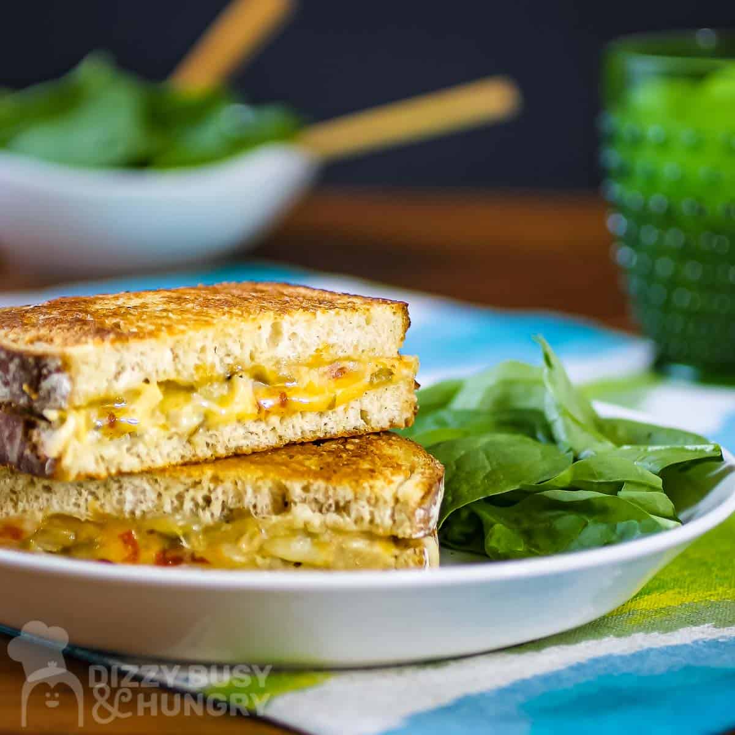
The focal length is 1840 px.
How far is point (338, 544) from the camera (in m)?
0.47
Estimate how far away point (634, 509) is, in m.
0.49
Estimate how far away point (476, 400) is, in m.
0.57
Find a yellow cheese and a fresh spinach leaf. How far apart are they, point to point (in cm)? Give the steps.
Yellow cheese: pixel (234, 397), depth ≈ 49.8 cm
Fresh spinach leaf: pixel (550, 525), depth ≈ 49.5 cm
Difference in the image plane ≈ 9.2 cm
Depth difference = 49.8 - 49.5 = 0.3 cm
Total distance = sqrt(difference in the image plane^2 + depth difference^2) = sqrt(9.2^2 + 0.3^2) = 9.2 cm
